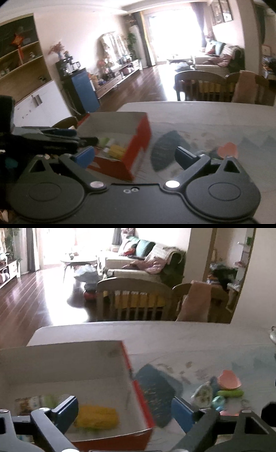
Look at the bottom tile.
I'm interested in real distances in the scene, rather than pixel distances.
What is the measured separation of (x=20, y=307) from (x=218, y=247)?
5.135 m

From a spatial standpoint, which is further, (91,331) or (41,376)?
(91,331)

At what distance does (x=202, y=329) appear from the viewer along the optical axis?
0.708 meters

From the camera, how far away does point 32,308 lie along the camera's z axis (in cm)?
236.0

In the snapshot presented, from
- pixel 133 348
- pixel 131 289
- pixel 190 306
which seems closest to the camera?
pixel 133 348

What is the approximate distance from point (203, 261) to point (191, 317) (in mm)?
1306

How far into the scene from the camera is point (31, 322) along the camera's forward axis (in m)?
2.061

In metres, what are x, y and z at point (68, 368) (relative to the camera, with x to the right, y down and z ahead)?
(-0.155, 0.063, 0.396)

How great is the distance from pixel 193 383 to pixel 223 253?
5196 mm

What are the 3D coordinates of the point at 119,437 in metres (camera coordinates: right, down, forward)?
(-0.022, 0.125, 0.216)

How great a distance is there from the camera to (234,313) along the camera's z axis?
138.8cm

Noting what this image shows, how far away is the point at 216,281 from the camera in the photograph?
3347 millimetres

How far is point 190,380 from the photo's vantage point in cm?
47.0

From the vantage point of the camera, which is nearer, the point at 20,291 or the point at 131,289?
the point at 131,289

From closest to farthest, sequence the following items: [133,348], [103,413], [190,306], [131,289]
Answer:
[103,413], [133,348], [131,289], [190,306]

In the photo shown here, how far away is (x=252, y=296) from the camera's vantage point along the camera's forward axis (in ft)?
3.857

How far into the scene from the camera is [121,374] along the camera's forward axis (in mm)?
424

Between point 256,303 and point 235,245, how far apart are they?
3692mm

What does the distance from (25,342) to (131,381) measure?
1849mm

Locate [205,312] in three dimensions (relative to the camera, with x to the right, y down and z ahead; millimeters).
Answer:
(476, -198, 1260)

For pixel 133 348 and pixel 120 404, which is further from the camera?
pixel 133 348

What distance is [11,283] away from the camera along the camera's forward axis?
3.261 meters

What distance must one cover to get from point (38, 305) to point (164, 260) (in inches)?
72.54
